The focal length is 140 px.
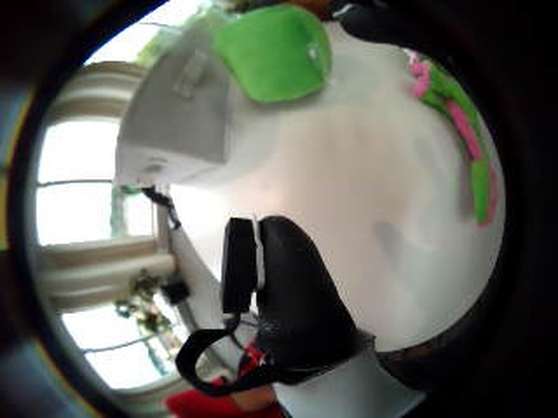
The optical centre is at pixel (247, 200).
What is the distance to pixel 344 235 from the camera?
119 mm

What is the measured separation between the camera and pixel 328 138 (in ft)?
0.424

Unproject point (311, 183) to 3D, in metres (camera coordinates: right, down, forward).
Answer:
(0.070, -0.018, 0.141)

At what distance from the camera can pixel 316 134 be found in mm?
137

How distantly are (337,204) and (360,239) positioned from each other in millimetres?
45

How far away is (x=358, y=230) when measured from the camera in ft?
0.367

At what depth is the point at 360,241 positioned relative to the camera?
11.0 cm

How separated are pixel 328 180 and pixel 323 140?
4.7cm

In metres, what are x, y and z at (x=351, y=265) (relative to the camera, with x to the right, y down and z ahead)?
(0.111, 0.071, 0.112)

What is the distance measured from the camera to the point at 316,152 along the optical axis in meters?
0.138

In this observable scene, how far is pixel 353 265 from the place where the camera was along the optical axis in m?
0.111

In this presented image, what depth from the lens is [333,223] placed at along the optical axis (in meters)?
0.126

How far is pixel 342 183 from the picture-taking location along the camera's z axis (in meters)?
0.123

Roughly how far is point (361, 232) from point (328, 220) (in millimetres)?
38

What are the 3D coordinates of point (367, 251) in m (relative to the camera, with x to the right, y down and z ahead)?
(0.123, 0.054, 0.104)
